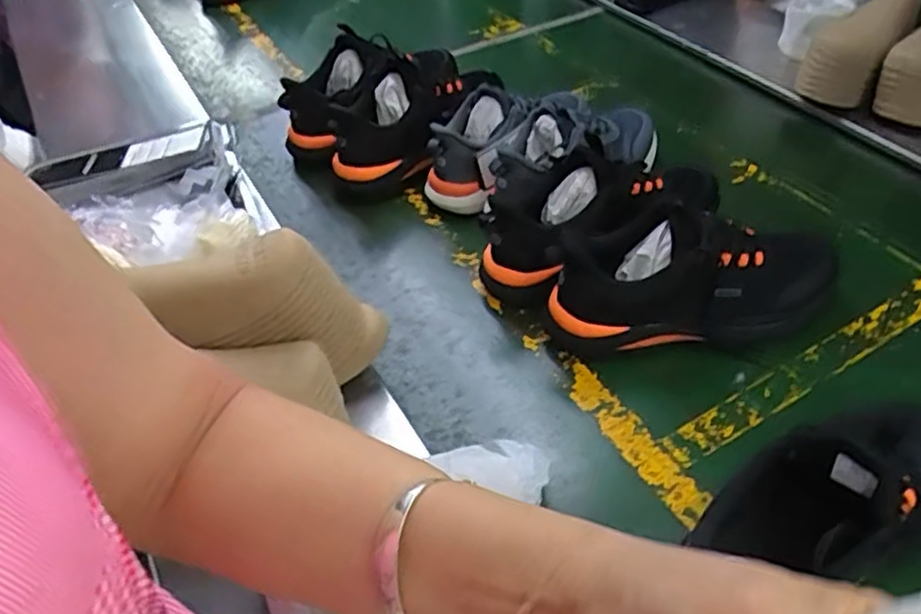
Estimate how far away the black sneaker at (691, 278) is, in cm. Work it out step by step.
Edge pixels: (547, 297), (837, 276)
Actual size across the line of sight ≈ 29.5 cm
Size in the image = √((837 − 547)² + (297 − 276)²) = 291 px
Focal length ≈ 680 px
Distance = focal length × actual size / size in the image = 680 × 29.5 / 291 = 68.9 cm
